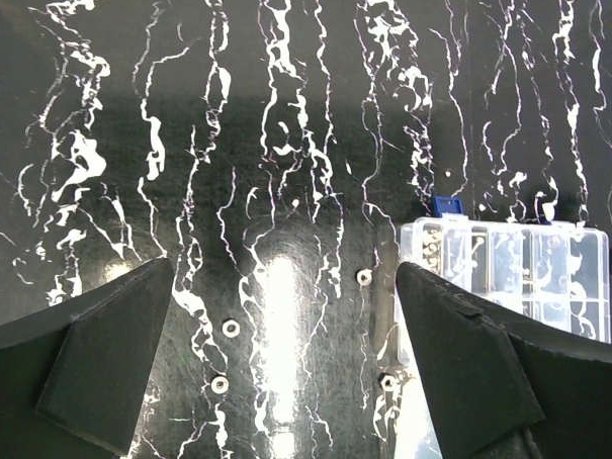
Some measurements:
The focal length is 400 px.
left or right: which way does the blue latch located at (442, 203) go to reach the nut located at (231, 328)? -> Left
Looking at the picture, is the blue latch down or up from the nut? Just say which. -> Up
